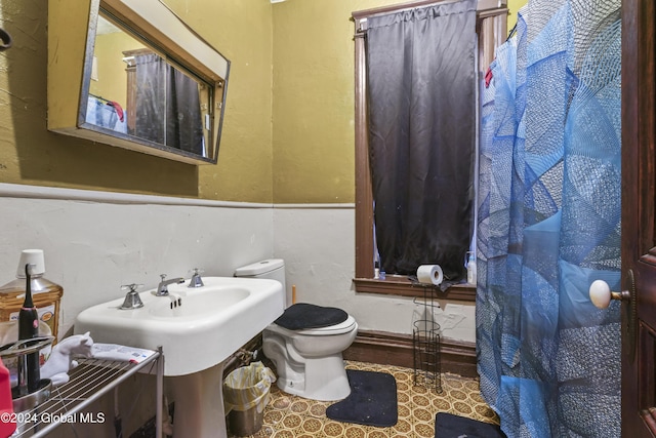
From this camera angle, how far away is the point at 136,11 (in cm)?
104

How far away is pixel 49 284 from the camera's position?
0.76 m

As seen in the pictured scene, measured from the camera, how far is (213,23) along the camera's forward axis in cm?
156

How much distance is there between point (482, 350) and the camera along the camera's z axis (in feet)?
5.40

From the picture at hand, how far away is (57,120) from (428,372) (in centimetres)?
212

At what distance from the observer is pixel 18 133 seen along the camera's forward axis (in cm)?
81

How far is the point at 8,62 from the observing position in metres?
0.79

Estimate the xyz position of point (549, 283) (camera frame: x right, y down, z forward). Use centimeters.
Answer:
(72, 21, 99)

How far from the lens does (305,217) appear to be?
2.16m

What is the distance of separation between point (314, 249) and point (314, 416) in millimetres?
992

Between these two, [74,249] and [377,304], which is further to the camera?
[377,304]

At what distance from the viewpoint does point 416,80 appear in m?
1.90

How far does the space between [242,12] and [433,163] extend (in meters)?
1.45

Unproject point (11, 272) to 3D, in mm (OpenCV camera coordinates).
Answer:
(-818, 138, 796)

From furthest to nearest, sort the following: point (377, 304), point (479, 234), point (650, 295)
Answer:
point (377, 304), point (479, 234), point (650, 295)

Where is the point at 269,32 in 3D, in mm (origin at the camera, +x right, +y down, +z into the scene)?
(-412, -1305, 2152)

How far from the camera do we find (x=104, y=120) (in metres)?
0.95

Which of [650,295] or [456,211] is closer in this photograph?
[650,295]

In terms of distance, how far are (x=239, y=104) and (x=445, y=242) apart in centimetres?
149

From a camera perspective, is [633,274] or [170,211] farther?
[170,211]

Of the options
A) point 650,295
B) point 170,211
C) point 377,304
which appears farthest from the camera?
point 377,304

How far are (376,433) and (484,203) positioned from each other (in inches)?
49.2

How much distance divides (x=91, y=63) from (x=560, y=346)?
5.21ft
